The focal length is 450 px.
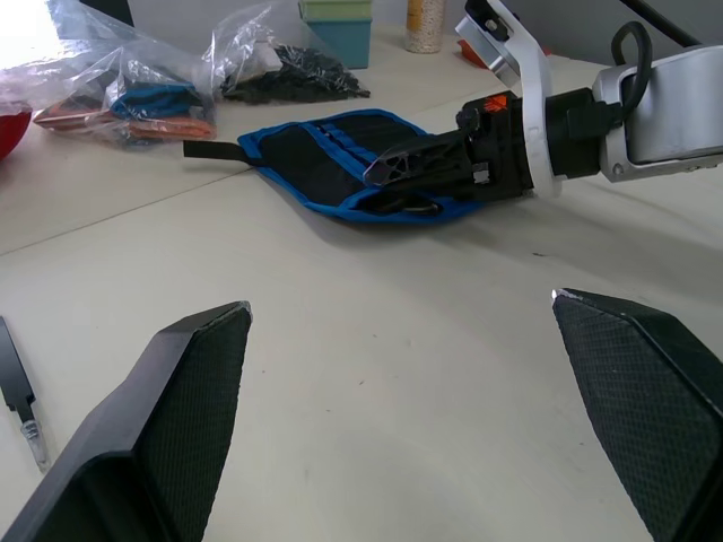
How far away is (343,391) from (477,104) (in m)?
0.176

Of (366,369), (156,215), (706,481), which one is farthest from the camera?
(156,215)

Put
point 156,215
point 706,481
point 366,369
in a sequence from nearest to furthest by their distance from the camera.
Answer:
1. point 706,481
2. point 366,369
3. point 156,215

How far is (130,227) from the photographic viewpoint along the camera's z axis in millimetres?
286

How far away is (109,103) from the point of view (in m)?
0.377

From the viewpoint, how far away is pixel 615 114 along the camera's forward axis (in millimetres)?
219

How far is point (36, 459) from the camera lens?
0.539 feet

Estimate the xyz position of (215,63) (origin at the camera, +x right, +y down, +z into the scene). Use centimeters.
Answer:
(-15.4, -21.9, 46.6)

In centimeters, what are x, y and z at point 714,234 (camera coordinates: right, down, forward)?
(25.1, -2.6, 31.0)

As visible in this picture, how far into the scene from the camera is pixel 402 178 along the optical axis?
283mm

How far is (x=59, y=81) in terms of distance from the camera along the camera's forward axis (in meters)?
0.366

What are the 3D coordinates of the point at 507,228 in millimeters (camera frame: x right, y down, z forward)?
(100, -28, 302)

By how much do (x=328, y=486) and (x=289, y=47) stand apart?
0.471 m

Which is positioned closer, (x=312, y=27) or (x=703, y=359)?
(x=703, y=359)

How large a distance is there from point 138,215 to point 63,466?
10.88 inches

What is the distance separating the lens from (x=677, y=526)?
0.063 metres

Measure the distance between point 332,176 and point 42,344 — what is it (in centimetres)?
20.8

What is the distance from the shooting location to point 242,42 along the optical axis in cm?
49.4

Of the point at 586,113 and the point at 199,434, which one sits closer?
the point at 199,434

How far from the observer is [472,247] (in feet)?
0.935

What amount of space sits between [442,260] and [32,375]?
0.711 ft

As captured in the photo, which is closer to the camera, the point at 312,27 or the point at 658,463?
the point at 658,463

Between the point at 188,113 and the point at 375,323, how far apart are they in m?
0.290
